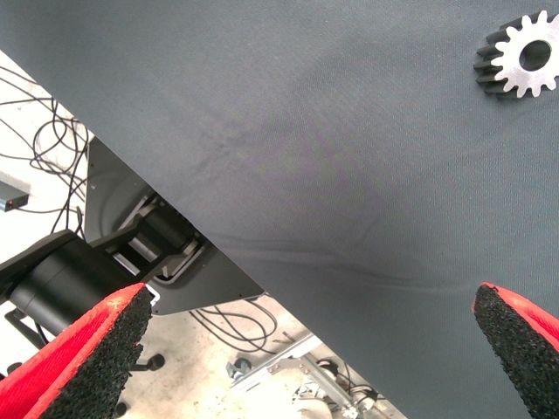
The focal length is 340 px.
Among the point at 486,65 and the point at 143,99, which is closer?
the point at 486,65

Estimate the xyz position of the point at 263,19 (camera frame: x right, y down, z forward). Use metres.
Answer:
(-0.011, -0.121, 0.205)

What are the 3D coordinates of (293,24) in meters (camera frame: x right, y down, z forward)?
(0.007, -0.116, 0.204)

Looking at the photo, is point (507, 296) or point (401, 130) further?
point (401, 130)

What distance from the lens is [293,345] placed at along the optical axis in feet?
4.262

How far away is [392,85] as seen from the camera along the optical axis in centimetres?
20.7

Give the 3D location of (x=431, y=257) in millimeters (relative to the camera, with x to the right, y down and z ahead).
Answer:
(107, 30, 238)

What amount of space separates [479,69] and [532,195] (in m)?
0.088

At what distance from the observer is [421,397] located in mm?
273

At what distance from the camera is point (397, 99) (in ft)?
0.686

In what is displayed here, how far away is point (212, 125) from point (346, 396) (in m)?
1.347

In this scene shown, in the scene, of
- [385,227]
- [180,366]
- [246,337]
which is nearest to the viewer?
[385,227]

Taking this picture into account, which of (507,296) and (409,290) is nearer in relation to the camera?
(507,296)

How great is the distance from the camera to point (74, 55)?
0.227 meters

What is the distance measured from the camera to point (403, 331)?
0.847 feet

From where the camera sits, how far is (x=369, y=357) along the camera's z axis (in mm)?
269

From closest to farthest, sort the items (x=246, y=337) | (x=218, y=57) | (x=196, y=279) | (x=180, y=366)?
(x=218, y=57)
(x=196, y=279)
(x=246, y=337)
(x=180, y=366)

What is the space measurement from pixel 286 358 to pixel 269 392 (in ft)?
0.987

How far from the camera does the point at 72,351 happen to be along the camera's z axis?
0.071m

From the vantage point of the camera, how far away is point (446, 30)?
0.638 feet

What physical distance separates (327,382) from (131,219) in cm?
96.2

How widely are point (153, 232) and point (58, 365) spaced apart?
30.36 inches

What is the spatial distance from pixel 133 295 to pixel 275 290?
18.2cm
